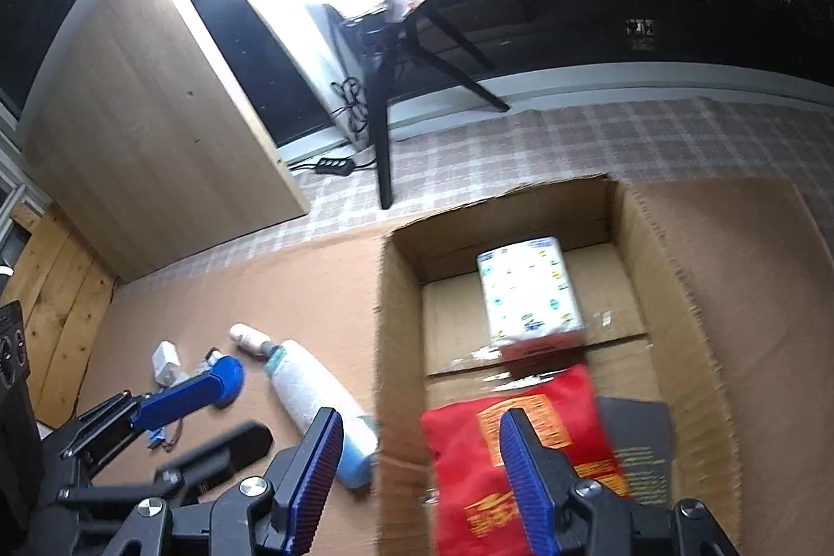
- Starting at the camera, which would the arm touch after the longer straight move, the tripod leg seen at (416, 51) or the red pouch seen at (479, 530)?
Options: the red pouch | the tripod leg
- the tripod leg
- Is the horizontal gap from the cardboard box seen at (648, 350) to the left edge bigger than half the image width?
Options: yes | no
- yes
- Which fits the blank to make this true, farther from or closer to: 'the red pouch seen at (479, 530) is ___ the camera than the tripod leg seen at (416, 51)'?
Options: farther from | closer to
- closer to
